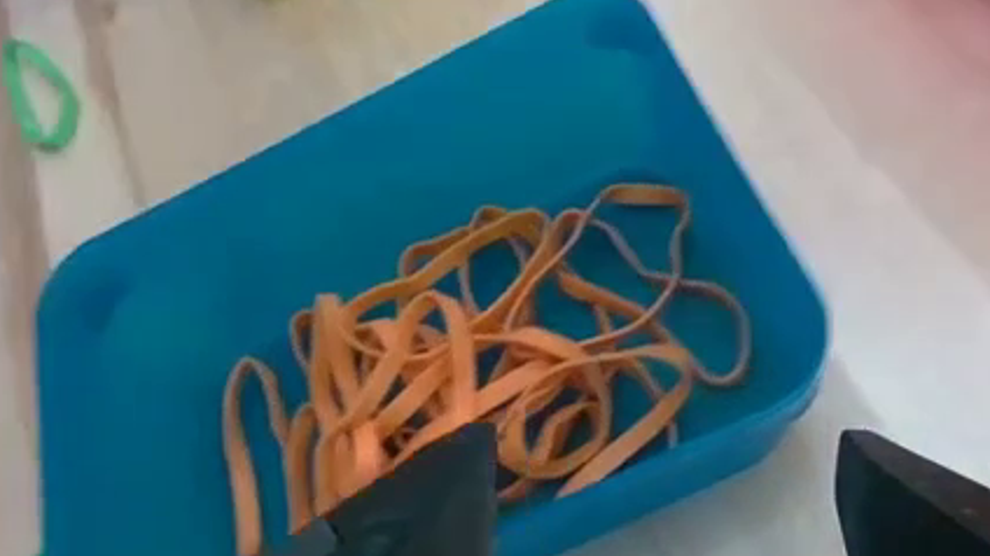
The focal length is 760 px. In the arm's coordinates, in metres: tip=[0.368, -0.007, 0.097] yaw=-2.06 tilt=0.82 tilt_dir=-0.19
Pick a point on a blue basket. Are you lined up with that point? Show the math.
Blue basket: at (556, 110)
Spot straight below the gripper: (763, 549)
Offset right in the picture ≈ -0.046 m
Offset up in the picture ≈ 0.123 m
Picture right, in the arm's axes = (cos(yaw), sin(yaw)) = (cos(-2.06), sin(-2.06)) = (-0.470, -0.883)
Picture up, in the arm's axes = (-sin(yaw), cos(yaw)) = (0.883, -0.470)
Move = offset right × picture right + offset up × picture up = -0.046 × (-0.470, -0.883) + 0.123 × (0.883, -0.470) = (0.130, -0.017) m
Target = tip + move = (0.368, -0.007) + (0.130, -0.017) = (0.498, -0.024) m
Length of the move = √(0.130² + (-0.017)²) = 0.131 m
Lined up (within 0.02 m)? 0.131 ≥ 0.02, so no
